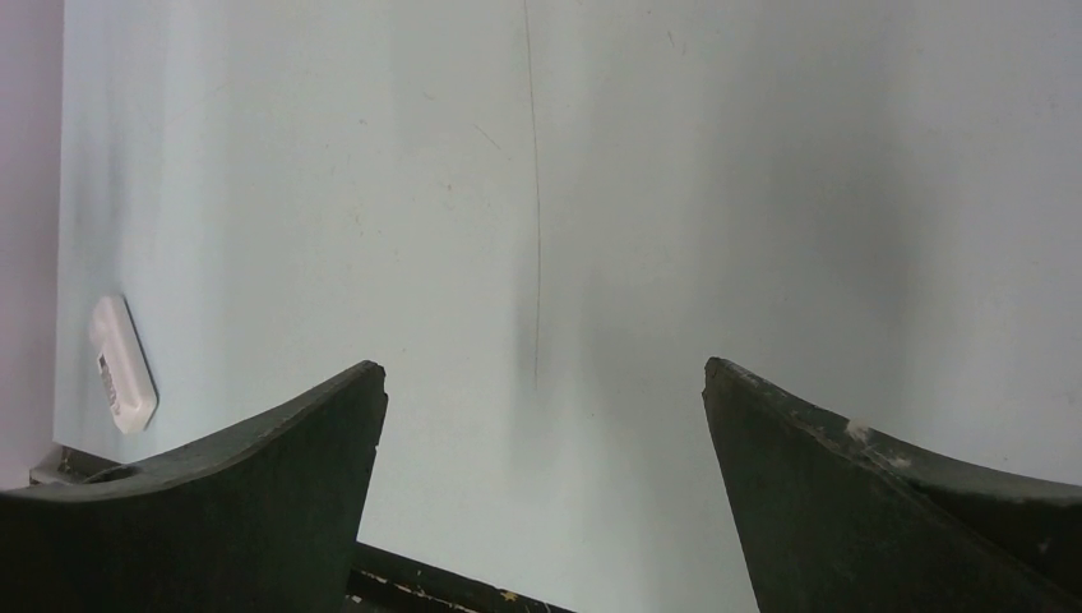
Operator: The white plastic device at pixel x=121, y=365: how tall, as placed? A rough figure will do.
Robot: 2 cm
